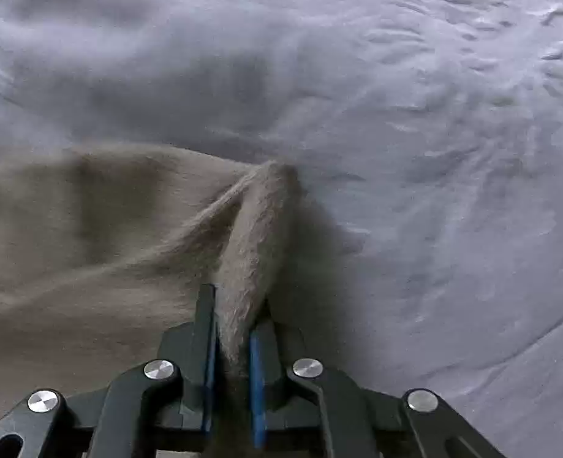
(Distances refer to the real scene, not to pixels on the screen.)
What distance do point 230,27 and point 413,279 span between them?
0.406ft

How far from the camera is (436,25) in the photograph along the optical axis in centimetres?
12.7

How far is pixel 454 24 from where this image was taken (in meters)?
0.12

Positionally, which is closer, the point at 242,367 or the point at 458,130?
the point at 242,367

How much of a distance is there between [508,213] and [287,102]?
0.293ft

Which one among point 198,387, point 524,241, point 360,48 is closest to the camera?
point 198,387

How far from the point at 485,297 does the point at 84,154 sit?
0.563 ft

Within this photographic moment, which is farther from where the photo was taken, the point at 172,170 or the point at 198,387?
the point at 172,170

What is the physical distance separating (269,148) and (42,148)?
0.409 feet

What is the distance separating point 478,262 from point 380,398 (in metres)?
0.06

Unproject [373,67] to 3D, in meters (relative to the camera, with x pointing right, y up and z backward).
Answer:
(0.036, 0.059, -0.131)

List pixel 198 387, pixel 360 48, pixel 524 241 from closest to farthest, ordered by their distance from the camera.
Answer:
pixel 198 387 → pixel 524 241 → pixel 360 48

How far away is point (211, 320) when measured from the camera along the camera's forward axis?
0.321 ft

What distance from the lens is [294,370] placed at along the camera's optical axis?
0.08 metres

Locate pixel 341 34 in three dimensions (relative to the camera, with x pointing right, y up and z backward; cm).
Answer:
(2.6, 7.6, -13.6)

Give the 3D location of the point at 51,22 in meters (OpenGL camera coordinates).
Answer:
(-0.136, 0.124, -0.174)

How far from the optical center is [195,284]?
5.19 inches

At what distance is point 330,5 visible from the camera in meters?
0.14

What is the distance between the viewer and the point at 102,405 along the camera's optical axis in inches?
2.70

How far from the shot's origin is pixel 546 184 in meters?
0.11

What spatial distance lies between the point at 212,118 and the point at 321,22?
2.38 inches

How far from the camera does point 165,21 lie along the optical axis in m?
0.15
